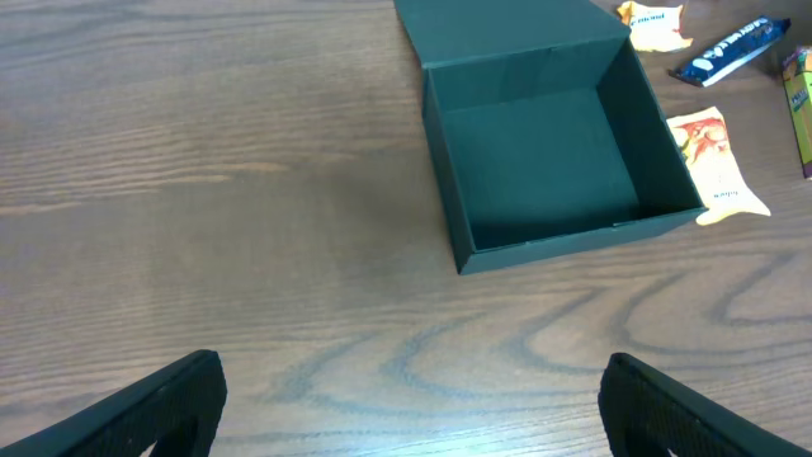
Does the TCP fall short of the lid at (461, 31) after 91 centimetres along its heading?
No.

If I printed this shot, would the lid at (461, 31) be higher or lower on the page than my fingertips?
Higher.

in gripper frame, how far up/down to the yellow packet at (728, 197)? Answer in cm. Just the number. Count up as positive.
-7.1

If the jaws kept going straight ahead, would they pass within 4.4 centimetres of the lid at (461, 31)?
No.

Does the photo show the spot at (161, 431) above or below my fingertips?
Below.

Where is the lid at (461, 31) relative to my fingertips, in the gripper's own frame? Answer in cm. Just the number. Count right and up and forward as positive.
5.1, 6.9, 38.5

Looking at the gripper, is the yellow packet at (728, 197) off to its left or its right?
right

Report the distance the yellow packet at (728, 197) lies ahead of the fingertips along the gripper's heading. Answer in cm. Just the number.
29.1

